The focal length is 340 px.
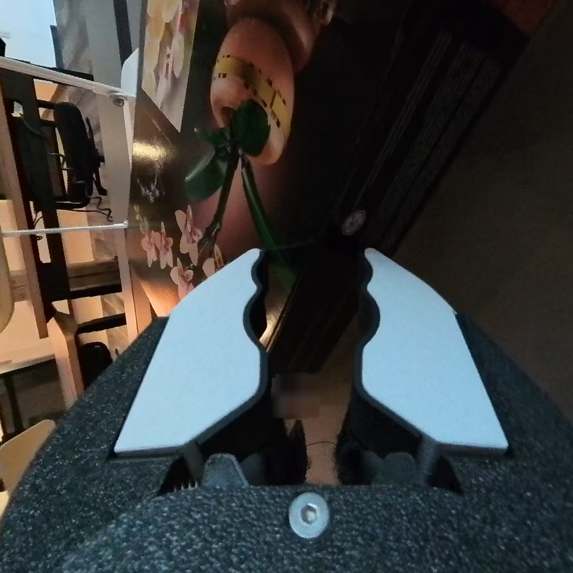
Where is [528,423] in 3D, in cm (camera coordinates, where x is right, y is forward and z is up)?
(4.6, 6.3, -2.6)

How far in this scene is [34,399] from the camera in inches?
97.40

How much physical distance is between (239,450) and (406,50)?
10.4 centimetres

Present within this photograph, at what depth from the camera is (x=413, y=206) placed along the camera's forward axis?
0.13m

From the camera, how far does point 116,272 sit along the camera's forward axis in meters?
2.55

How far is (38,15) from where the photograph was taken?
3536mm

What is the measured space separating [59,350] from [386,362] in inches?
80.28

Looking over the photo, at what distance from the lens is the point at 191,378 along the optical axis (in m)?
0.08

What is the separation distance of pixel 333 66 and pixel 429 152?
1.70 inches

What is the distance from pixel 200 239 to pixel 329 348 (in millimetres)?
89

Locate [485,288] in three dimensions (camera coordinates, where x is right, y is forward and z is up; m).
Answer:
(0.080, 0.131, -0.001)

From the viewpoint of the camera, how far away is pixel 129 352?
3.38 inches

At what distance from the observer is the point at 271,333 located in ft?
0.49

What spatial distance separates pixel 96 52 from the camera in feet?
1.62

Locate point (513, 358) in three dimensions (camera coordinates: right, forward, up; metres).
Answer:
(0.088, 0.127, -0.028)

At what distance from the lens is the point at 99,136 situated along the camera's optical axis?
10.198 ft
